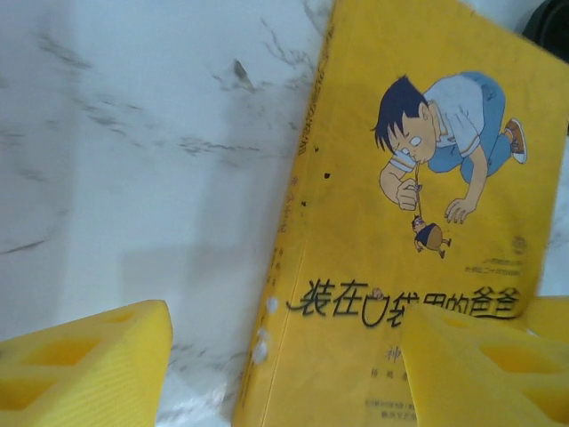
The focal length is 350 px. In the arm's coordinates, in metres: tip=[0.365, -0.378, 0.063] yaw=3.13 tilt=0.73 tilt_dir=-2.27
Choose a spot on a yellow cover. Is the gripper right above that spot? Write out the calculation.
Yellow cover: pixel (382, 235)
Where the gripper would land: (229, 291)
Gap right in the picture ≈ 0.063 m
Gap up in the picture ≈ 0.021 m
Picture right, in the arm's axes = (cos(yaw), sin(yaw)) = (cos(3.13), sin(3.13)) = (-1.000, 0.012)
Picture up, in the arm's axes = (-sin(yaw), cos(yaw)) = (-0.012, -1.000)
Move = gap right · picture right + gap up · picture up = 0.063 · (-1.000, 0.012) + 0.021 · (-0.012, -1.000) = (-0.063, -0.020) m
Target = tip + move = (0.365, -0.378) + (-0.063, -0.020) = (0.302, -0.398) m
Length of the move = √((-0.063)² + (-0.020)²) = 0.066 m
Lined up (within 0.02 m)? 0.066 ≥ 0.02, so no
